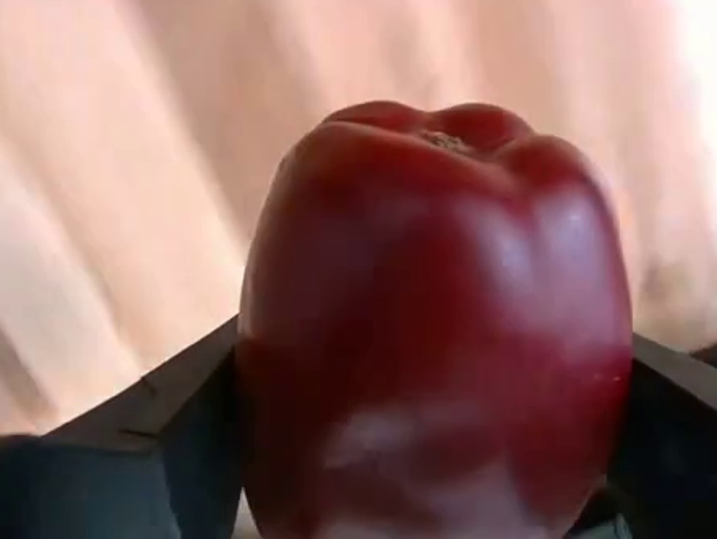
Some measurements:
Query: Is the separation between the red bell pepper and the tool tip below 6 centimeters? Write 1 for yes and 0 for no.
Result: 1
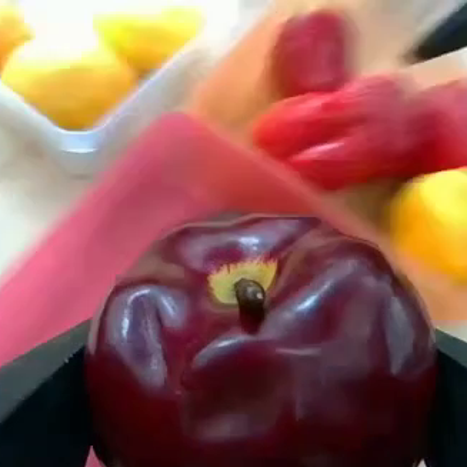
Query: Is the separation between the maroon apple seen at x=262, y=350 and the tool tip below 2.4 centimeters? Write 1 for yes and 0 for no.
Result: 0
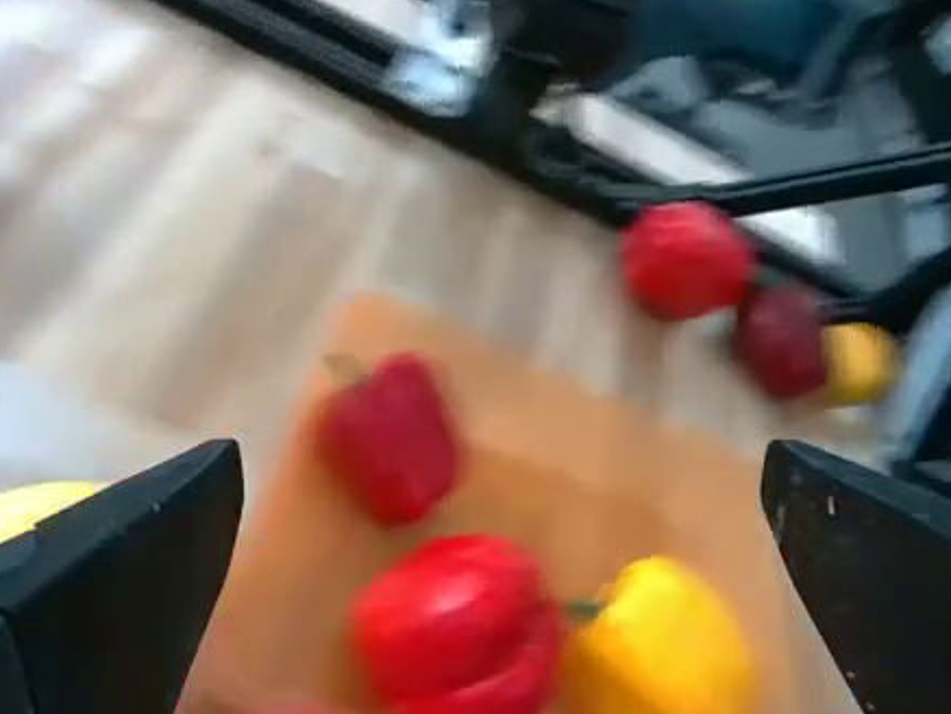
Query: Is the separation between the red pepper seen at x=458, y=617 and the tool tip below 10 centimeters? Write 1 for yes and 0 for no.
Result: 0
